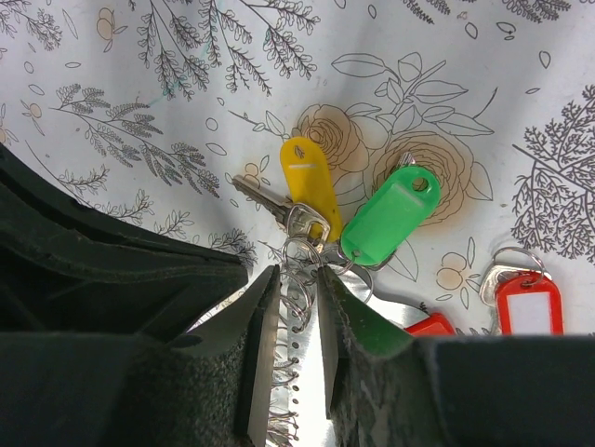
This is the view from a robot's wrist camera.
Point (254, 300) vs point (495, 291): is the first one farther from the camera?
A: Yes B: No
B
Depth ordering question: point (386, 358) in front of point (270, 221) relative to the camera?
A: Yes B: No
A
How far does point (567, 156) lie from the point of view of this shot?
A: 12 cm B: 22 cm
A
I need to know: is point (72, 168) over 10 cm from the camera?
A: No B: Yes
B
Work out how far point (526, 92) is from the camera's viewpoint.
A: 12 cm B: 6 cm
A
